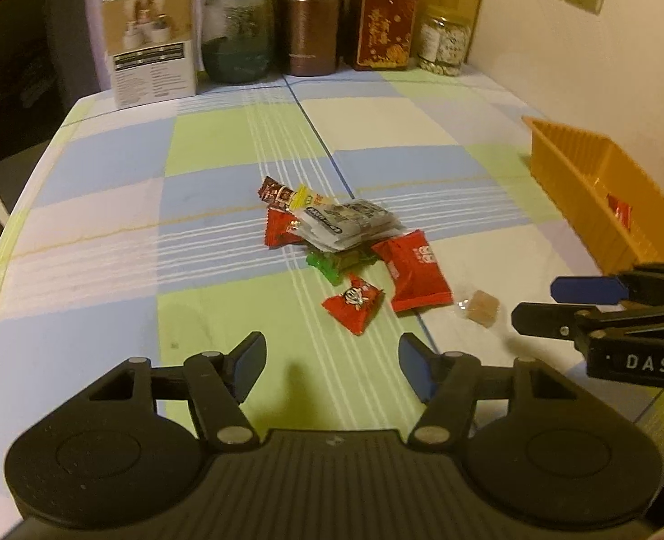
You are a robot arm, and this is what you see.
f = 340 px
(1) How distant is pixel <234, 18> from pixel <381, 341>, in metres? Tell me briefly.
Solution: From pixel <381, 341> to pixel <234, 18> it is 0.487 metres.
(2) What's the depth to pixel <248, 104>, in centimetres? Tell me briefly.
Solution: Relative to the camera, pixel <248, 104> sits at a depth of 42.7 centimetres.
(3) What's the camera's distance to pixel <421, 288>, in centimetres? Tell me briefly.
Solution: From the viewpoint of this photo, pixel <421, 288> is 23.2 centimetres away.
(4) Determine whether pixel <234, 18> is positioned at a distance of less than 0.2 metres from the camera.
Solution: nope
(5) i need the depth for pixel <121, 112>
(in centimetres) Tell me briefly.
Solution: Along the camera's viewing axis, pixel <121, 112> is 40.4 centimetres out.
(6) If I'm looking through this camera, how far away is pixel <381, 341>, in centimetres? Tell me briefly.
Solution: Along the camera's viewing axis, pixel <381, 341> is 22.1 centimetres out.
